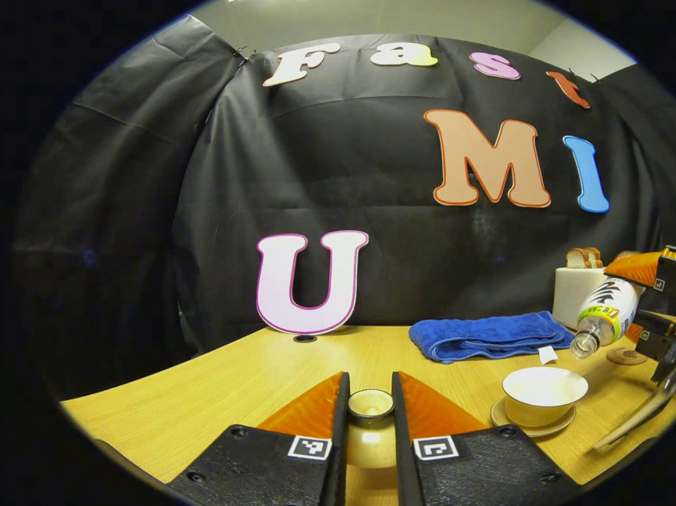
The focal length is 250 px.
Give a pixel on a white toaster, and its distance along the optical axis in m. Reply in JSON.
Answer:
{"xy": [577, 293], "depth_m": 0.345}

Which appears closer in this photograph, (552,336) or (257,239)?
(552,336)

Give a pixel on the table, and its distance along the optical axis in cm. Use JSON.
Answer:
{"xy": [227, 384], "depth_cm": 27.4}

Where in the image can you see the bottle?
(604, 312)

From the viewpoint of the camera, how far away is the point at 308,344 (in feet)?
1.60

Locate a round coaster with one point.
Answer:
(621, 356)

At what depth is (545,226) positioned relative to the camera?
474 millimetres

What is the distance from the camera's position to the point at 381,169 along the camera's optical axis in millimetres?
597

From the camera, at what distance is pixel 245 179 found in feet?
2.24

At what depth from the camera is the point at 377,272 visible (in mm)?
603

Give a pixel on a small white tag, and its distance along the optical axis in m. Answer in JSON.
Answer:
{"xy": [546, 355], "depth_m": 0.268}

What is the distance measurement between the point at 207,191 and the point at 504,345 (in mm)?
900

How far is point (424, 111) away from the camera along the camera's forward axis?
0.56 m

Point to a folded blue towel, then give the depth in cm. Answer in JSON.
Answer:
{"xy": [489, 335], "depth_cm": 38.5}

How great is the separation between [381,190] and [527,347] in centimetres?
52.2

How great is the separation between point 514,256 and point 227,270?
0.80 metres

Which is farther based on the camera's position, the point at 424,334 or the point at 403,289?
the point at 403,289

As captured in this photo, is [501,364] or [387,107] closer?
[501,364]

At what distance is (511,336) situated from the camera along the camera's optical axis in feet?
1.17

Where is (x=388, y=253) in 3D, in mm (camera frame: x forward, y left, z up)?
(597, -125, 0)

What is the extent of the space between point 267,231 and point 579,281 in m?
0.80

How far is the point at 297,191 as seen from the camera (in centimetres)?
65.3

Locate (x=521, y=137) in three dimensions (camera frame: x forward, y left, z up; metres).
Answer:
(0.477, -0.498, 0.390)
